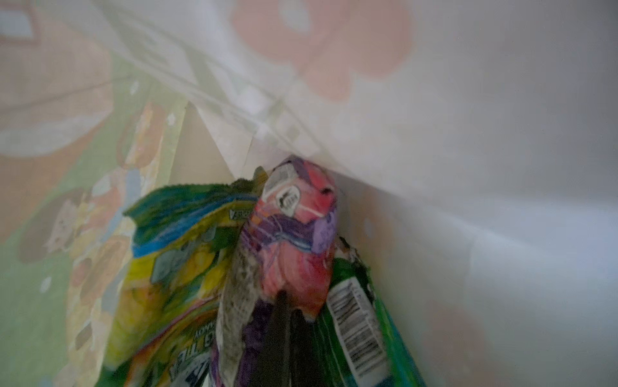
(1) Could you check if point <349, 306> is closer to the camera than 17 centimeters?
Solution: yep
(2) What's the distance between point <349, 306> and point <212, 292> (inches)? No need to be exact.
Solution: around 3 inches
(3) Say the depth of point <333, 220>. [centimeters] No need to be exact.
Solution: around 9 centimeters
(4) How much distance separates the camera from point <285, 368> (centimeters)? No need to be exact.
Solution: around 6 centimeters
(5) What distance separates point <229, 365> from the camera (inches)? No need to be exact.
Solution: around 4 inches
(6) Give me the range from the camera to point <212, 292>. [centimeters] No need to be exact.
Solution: around 11 centimeters
